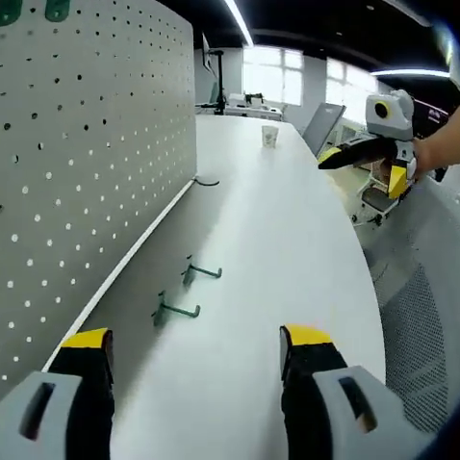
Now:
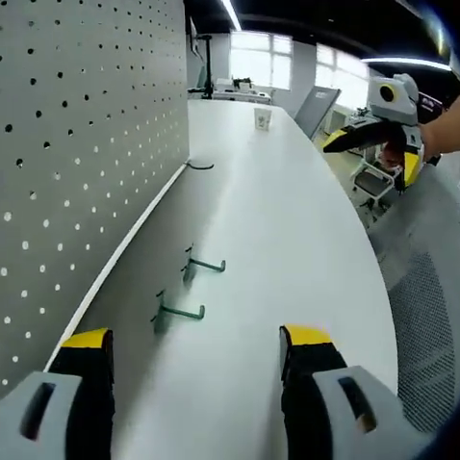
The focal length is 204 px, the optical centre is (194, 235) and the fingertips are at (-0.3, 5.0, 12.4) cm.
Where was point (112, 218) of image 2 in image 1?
[111, 240]
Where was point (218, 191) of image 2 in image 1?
[222, 206]
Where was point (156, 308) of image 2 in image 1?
[157, 305]
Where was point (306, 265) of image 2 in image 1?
[299, 273]
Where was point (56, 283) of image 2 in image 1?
[57, 296]
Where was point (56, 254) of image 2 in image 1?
[57, 270]
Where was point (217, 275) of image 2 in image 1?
[215, 280]
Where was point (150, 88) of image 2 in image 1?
[157, 100]
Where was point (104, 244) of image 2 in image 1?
[103, 263]
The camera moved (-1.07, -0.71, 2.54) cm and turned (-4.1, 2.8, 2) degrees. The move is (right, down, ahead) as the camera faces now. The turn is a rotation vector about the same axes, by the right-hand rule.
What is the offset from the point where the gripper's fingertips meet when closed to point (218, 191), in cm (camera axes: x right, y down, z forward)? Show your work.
Match in image 1: (222, 206)
Lens distortion: small
Corrected for the turn = (222, 206) rotated by (4.1, -2.8, -2) degrees = (211, 190)
Shift in x = 211 - 218 = -7 px, too small to triangulate
Depth by eye: about 33.4 cm
Right of the camera = (x - centre x) * depth / focal length = (218 - 194) * 33.4 / 204 = 3.9 cm
Down from the camera = (y - centre y) * depth / focal length = (191 - 235) * 33.4 / 204 = -7.2 cm
Offset = (right, down, depth) - fingertips = (3.9, -7.2, 33.4) - (-0.3, 5.0, 12.4) = (4.2, -12.2, 21.0) cm
Between the fingers? no
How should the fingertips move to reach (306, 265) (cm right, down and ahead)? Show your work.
Match in image 1: (299, 273)
Lens distortion: too large to triangulate
Depth by eye: about 21.6 cm
Right of the camera: about 13.4 cm
Down from the camera: about 3.5 cm
Offset = (right, down, depth) - fingertips = (13.4, 3.5, 21.6) - (-0.3, 5.0, 12.4) = (13.7, -1.5, 9.2) cm
Between the fingers? no
